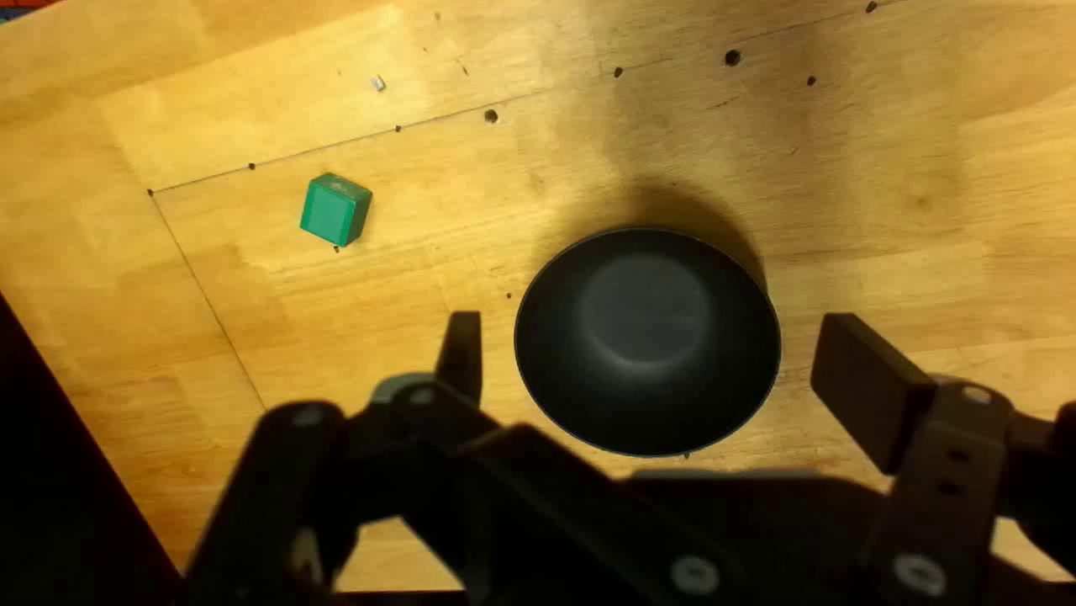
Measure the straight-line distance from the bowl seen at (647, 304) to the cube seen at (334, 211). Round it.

approx. 9 inches

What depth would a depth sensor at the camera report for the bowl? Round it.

approx. 17 inches

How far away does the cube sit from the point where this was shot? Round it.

approx. 17 inches

